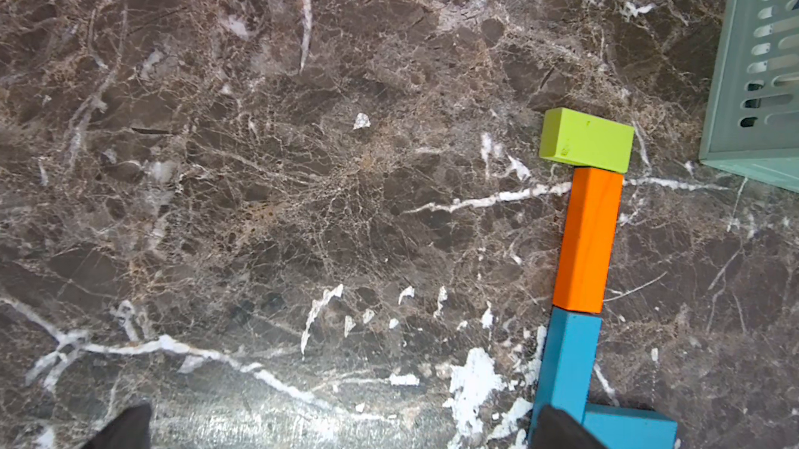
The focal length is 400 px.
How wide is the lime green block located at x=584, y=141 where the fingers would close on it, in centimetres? Approximately 3.1 cm.
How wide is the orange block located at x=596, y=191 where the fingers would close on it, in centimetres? Approximately 3.4 cm.
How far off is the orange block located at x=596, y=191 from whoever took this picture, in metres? Approximately 0.265 m.
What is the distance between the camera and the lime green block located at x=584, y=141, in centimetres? Approximately 26.0 cm.
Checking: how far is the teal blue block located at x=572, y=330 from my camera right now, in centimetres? Approximately 26.7 cm.
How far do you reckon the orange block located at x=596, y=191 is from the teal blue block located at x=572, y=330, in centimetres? Approximately 8.8 cm.
